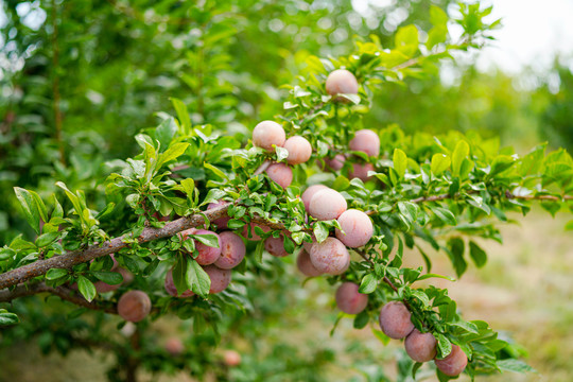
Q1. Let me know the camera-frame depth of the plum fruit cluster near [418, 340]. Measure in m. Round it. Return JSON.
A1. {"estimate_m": 0.49}

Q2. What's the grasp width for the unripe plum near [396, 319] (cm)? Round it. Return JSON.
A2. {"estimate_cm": 3}

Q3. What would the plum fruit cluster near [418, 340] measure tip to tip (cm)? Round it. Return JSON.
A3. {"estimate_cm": 9}

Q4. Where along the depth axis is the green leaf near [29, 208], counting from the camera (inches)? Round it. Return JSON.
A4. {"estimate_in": 18}

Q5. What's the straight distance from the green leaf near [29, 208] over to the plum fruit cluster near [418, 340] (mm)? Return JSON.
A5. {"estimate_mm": 358}

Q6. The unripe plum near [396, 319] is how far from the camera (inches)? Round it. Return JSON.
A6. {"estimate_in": 20}

